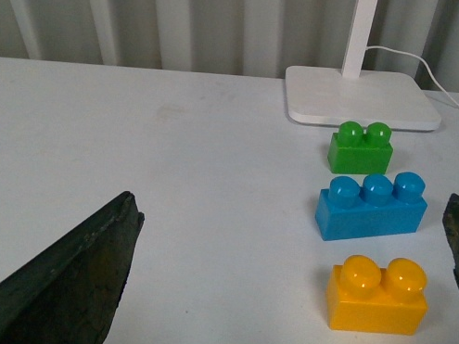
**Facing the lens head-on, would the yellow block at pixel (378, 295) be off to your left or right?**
Left.

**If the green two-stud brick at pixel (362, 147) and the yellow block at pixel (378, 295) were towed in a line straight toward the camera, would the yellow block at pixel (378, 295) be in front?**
Yes.

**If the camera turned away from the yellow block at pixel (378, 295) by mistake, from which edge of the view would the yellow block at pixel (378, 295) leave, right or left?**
Right.

